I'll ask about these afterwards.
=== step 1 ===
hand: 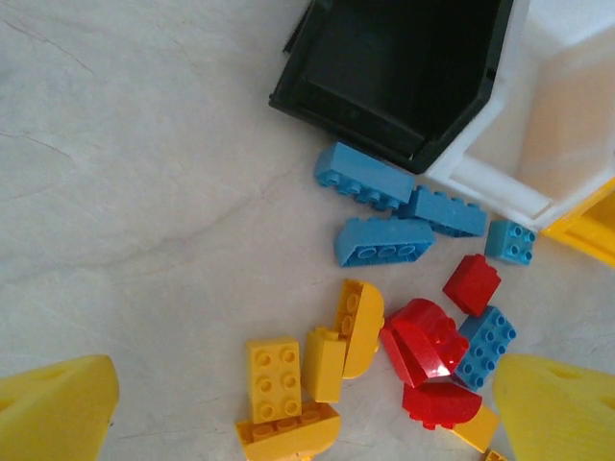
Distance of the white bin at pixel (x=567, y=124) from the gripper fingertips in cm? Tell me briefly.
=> 33.4cm in a straight line.
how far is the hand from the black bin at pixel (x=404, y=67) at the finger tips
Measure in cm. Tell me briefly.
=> It measures 27.7cm.
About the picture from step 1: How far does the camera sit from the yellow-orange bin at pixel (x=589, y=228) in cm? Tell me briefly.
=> Somewhere near 30.9cm.
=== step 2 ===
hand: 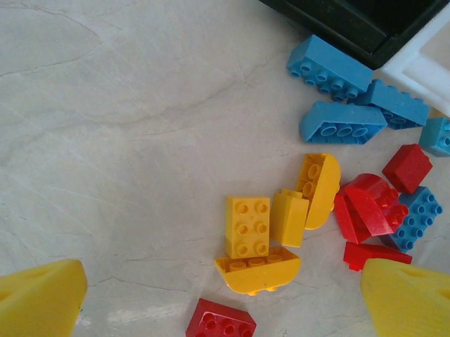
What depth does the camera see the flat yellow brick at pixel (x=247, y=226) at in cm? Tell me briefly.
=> Estimated at 21.4cm.
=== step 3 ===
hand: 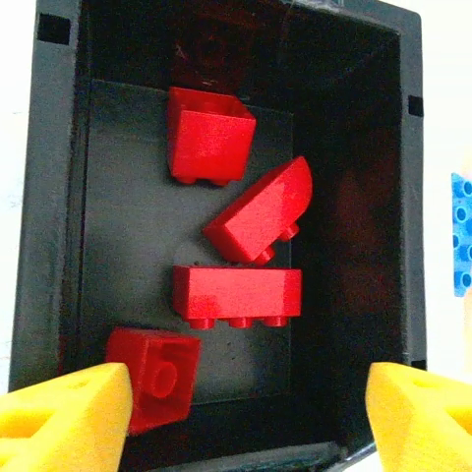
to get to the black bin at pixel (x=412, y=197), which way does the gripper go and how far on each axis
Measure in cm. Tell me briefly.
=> Approximately 5.5cm to the right, 2.8cm up and 5.3cm forward.
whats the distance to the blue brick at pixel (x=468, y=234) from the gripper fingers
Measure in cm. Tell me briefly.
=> About 17.5cm straight-line.
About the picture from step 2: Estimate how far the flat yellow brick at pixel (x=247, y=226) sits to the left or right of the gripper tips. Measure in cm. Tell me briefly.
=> My estimate is 2.0cm to the right.
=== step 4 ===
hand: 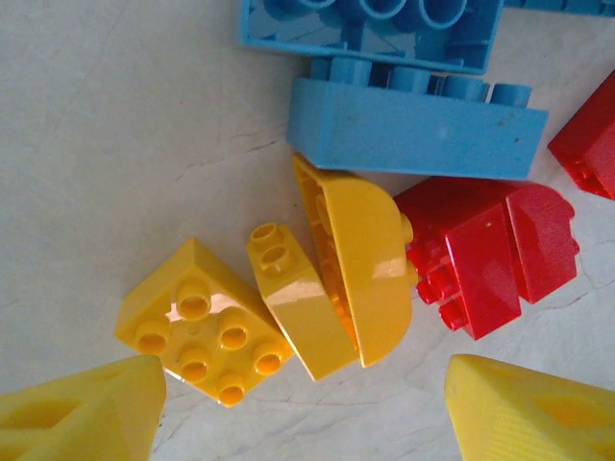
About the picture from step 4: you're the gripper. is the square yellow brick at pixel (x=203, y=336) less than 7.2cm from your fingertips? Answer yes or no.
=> Yes.
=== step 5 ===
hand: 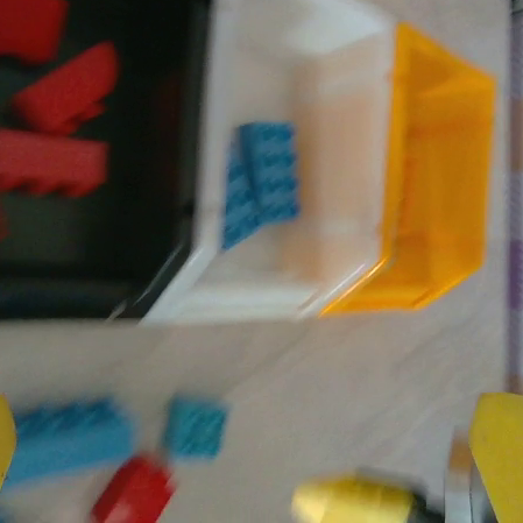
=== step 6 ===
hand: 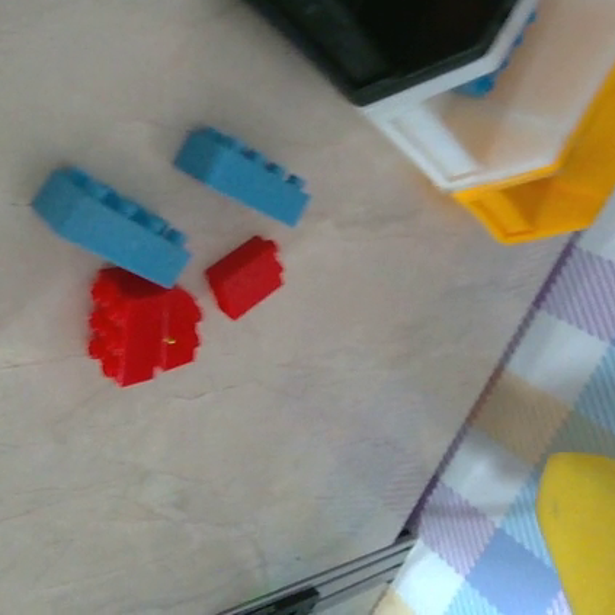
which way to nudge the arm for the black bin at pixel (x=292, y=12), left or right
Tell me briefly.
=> The black bin at pixel (x=292, y=12)? right.
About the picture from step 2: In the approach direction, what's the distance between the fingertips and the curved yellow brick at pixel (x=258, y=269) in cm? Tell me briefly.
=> 8.6cm from the fingertips.
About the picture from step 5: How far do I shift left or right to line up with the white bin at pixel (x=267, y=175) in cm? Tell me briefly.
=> Maybe 1.8cm to the right.
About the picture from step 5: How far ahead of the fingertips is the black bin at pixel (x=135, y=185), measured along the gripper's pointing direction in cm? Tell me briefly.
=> 15.4cm in the pointing direction.
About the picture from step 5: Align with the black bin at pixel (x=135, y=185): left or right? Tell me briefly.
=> That's left.
